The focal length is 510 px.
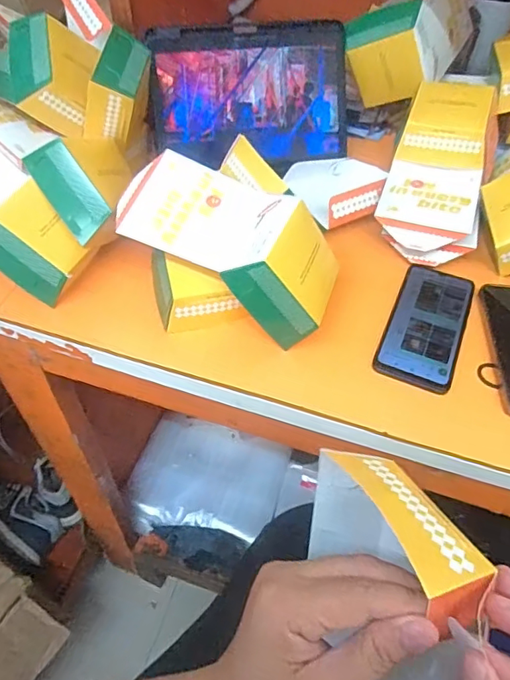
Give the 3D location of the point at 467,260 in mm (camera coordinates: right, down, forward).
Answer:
(250, -94, 599)

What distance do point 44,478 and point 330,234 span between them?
0.810m

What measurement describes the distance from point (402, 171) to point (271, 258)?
273 mm

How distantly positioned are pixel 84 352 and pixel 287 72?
1.448 ft

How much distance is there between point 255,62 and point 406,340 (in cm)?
40.9

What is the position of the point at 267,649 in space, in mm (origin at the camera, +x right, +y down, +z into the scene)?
(6, 140, 231)

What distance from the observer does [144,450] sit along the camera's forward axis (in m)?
1.139

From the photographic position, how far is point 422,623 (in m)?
0.223

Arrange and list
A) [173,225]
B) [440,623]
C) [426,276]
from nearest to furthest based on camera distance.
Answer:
[440,623]
[173,225]
[426,276]

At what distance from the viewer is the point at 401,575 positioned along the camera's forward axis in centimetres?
23.7

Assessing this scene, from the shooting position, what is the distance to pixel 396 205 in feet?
1.942

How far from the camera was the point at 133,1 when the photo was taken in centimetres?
64.5

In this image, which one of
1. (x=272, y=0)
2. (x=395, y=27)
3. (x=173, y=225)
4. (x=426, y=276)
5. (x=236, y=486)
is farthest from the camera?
(x=236, y=486)

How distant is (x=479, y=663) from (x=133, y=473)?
3.215 ft

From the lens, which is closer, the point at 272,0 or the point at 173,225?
the point at 173,225

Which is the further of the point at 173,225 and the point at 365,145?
the point at 365,145

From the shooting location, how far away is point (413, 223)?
571 mm

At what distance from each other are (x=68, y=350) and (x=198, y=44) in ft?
1.338

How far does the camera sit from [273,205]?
497 mm

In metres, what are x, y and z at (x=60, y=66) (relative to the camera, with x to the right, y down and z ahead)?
(-0.205, -0.289, 0.539)

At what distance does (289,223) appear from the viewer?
18.63 inches

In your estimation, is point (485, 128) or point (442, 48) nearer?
point (485, 128)

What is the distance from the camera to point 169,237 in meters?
0.480
